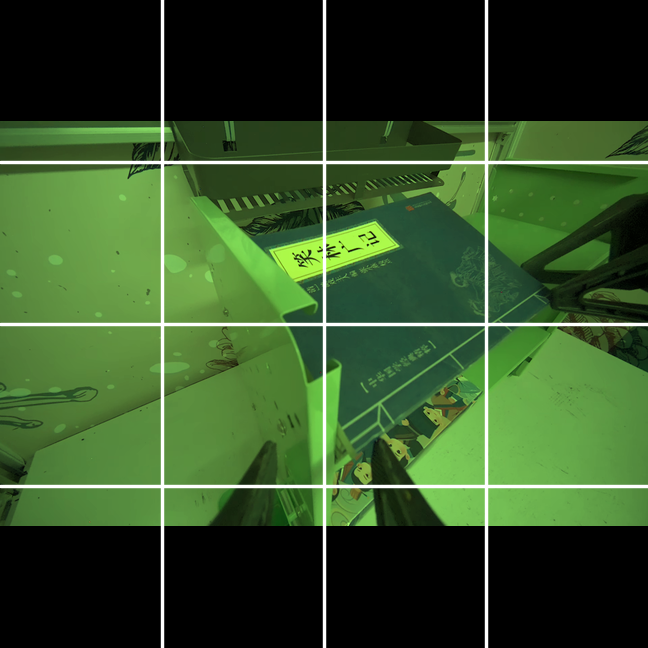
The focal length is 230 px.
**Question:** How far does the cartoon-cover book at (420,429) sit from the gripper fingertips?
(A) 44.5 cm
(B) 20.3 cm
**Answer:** B

